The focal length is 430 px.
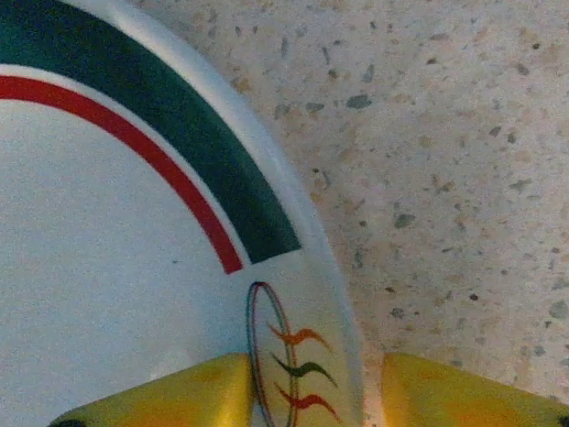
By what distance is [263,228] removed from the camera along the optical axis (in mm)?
90

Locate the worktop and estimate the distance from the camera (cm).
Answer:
(487,145), 8.2 cm

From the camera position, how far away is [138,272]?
104mm

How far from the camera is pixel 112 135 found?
9.9cm

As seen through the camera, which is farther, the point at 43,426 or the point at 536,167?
the point at 43,426

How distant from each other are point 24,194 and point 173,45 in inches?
2.27

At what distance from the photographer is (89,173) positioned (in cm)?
10.4

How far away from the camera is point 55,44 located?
9.5 centimetres

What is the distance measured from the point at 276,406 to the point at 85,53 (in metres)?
0.086

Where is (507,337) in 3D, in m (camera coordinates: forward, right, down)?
(0.085, 0.046, 0.025)

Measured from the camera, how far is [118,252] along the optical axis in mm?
105

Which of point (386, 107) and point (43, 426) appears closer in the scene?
point (386, 107)

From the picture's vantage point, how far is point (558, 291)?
8.1cm

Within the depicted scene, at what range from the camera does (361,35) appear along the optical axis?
3.39 inches

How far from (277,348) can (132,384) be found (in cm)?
4.3

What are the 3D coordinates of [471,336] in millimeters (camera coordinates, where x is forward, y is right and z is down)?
(87, 39, 26)

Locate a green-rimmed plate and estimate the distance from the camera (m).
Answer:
(90, 233), 0.108 m

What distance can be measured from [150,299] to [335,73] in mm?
67
